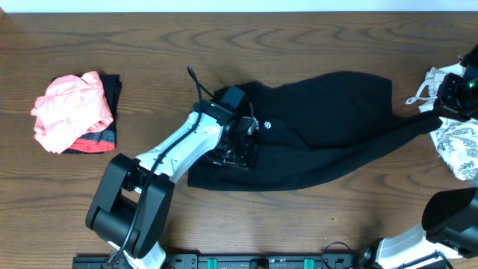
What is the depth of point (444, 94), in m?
0.621
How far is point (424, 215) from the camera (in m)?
0.520
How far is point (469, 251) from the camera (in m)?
0.484
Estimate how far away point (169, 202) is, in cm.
47.4
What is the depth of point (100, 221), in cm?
46.8
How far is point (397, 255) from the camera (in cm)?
61.1
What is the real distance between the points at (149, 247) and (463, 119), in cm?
59.7
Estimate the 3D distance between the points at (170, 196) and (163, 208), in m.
0.018
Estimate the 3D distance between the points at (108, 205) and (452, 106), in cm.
60.2
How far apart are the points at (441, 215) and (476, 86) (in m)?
0.245
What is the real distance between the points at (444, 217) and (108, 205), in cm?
45.4
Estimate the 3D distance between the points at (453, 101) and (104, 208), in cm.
61.4
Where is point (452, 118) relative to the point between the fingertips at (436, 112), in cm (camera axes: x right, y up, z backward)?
-0.8, -1.6, 6.6
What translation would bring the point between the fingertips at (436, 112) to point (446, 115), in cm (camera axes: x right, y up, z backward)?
-2.4, -1.0, 7.3
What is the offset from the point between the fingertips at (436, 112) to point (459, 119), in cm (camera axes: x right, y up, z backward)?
-0.2, -1.9, 7.9
